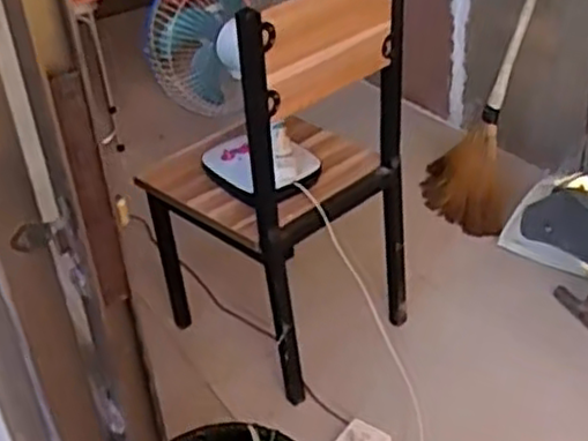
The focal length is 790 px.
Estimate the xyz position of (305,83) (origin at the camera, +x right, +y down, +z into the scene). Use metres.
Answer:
(0.019, -0.223, 1.290)

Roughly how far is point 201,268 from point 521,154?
3.306 feet

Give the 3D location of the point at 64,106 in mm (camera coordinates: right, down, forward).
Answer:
(-126, -62, 433)

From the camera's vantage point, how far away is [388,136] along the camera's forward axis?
60.47 inches

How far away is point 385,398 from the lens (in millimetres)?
1568

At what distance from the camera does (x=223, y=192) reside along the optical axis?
1.558 meters

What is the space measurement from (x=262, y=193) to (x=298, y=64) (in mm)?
231

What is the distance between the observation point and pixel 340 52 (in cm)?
130.8

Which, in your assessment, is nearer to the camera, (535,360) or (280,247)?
(280,247)

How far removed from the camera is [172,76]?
1451 millimetres

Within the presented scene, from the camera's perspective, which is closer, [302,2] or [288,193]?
[302,2]

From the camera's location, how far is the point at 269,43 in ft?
3.894

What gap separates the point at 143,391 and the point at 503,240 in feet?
5.057

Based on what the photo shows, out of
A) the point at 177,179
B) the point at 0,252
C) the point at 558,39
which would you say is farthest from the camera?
the point at 558,39

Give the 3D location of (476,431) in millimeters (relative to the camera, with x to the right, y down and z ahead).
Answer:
(346, 399, 1519)

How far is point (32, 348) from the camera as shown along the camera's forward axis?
0.605 m

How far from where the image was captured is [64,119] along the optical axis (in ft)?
1.424

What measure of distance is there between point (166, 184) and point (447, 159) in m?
0.924

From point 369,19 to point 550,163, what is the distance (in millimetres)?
1070

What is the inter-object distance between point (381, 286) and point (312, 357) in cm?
23.2

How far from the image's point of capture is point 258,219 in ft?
4.546

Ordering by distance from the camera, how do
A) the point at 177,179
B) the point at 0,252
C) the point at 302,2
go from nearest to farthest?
the point at 0,252 < the point at 302,2 < the point at 177,179

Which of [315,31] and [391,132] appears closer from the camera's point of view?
[315,31]
